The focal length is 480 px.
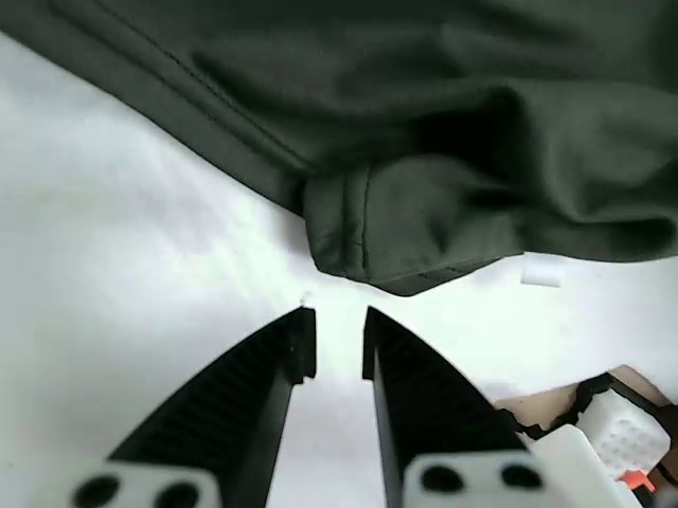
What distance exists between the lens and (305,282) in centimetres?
17.7

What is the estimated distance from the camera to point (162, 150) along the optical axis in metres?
0.14

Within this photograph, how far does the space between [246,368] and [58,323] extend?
10.0 cm

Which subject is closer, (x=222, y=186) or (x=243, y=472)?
(x=243, y=472)

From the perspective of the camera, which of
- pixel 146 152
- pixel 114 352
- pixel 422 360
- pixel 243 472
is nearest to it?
pixel 243 472

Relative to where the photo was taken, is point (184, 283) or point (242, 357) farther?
point (184, 283)

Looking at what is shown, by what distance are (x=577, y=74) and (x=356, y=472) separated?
205 millimetres

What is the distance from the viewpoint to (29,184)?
141 millimetres

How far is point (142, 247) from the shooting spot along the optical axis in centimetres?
15.9

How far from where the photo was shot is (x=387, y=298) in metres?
0.19

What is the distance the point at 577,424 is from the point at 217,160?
0.23 m

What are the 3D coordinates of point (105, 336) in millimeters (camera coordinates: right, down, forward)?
(-85, 30, 176)

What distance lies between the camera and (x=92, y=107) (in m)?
0.13

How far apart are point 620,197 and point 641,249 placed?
0.79 inches

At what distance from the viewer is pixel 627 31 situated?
146 mm

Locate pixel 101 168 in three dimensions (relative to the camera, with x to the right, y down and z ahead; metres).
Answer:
(-0.070, -0.026, 0.142)

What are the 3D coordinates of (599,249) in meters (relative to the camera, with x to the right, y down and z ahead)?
(0.093, -0.002, 0.171)

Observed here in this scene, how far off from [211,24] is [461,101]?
0.07 meters

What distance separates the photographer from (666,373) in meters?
0.24

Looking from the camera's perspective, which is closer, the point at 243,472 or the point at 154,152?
the point at 243,472

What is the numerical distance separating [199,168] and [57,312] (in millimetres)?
75

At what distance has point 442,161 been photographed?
15.4 cm

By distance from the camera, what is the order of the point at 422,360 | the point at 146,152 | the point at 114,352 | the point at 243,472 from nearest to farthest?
the point at 243,472 → the point at 422,360 → the point at 146,152 → the point at 114,352
